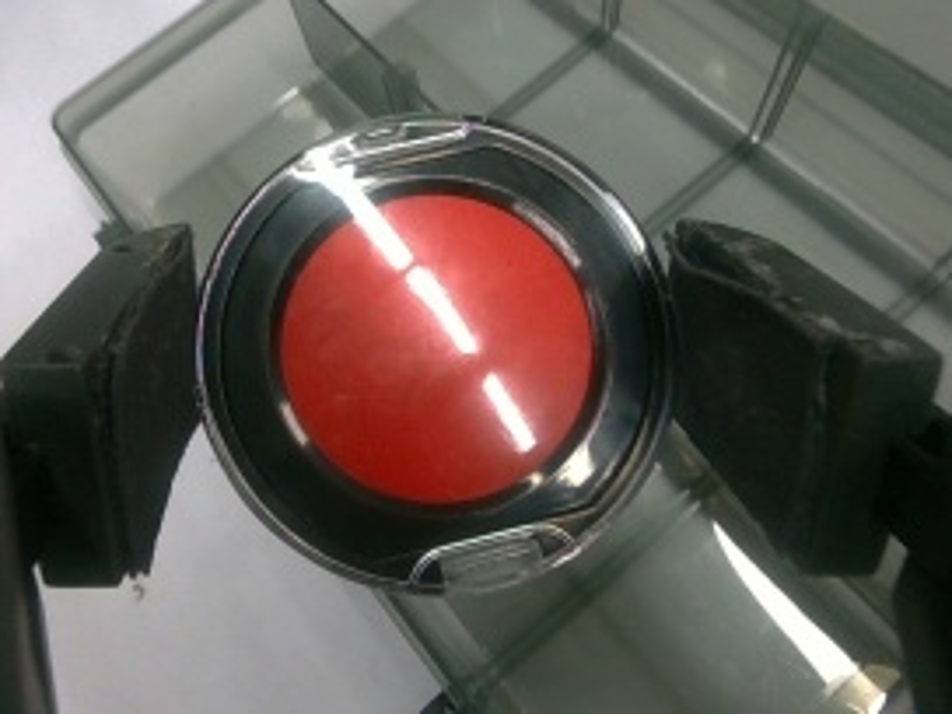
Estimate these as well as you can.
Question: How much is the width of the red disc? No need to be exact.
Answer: 0.04 metres

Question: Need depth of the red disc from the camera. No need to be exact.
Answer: 0.09 metres, roughly.

